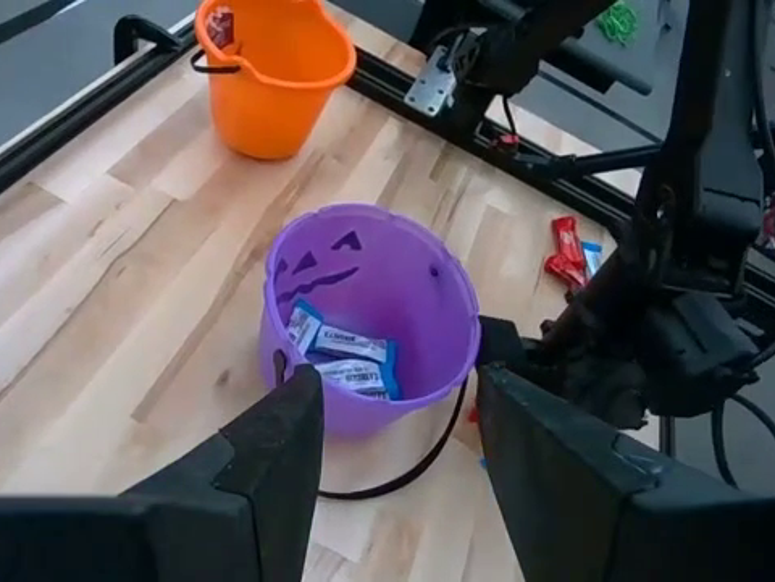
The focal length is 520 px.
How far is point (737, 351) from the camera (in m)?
0.337
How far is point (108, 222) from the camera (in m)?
0.517
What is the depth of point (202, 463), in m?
0.066
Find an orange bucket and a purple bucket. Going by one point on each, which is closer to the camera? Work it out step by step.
Orange bucket: pixel (276, 46), depth ≈ 62.1 cm
Purple bucket: pixel (356, 259), depth ≈ 48.9 cm
Compare the depths: 48.9 < 62.1
Closer to the camera: purple bucket
